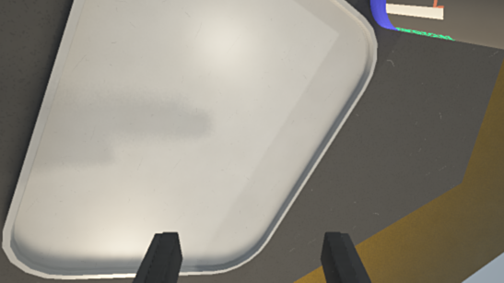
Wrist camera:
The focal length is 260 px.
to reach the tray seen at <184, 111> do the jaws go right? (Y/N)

N

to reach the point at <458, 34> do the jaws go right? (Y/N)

Y

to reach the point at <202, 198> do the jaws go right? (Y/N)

N

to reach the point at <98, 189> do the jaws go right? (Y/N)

N

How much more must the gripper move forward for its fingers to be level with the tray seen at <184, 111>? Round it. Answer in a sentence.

The approach-axis offset between the TCP and the tray seen at <184, 111> is 3 in.

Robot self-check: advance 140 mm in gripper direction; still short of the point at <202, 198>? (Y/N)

N

